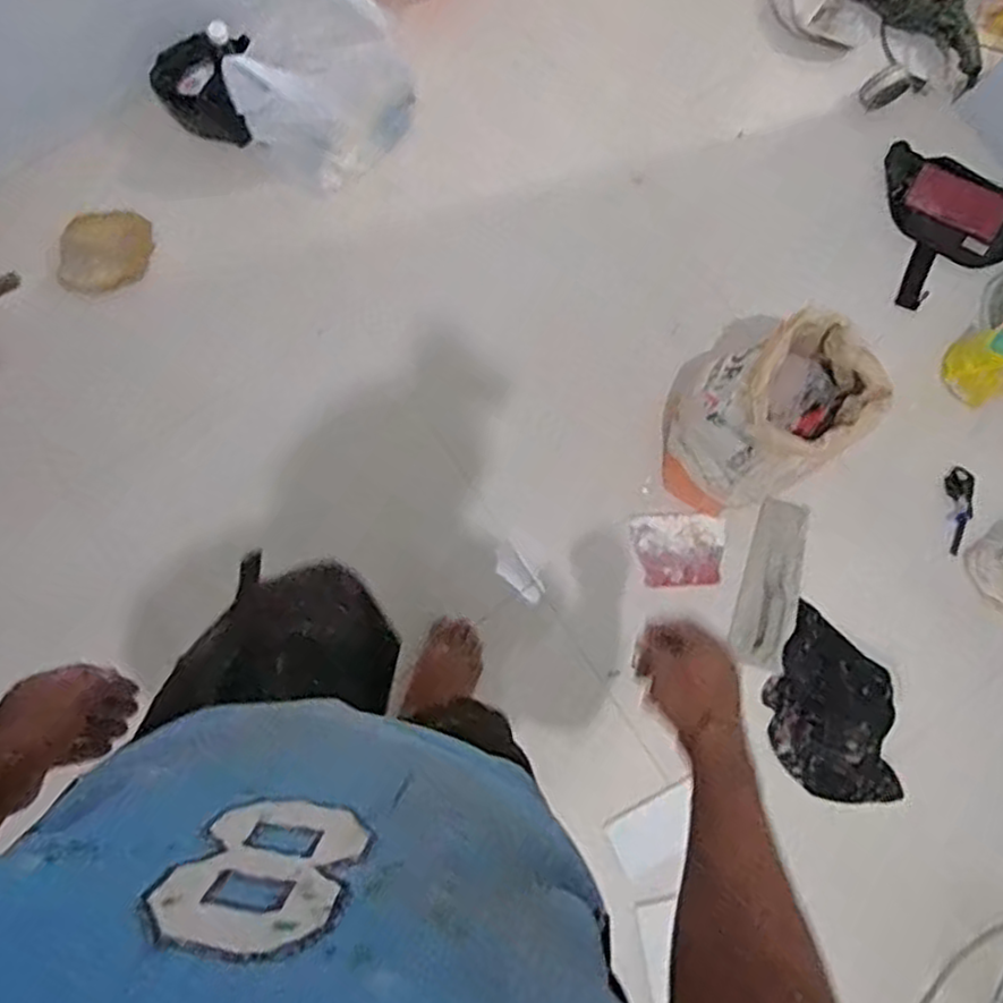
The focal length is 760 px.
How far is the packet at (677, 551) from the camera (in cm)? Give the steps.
Edges: (629, 540), (725, 540)
True size ~ 17.7 cm
Apparent size = 725 - 629 = 96 px
Depth = focal length * true size / apparent size = 760 * 17.7 / 96 = 140.1 cm
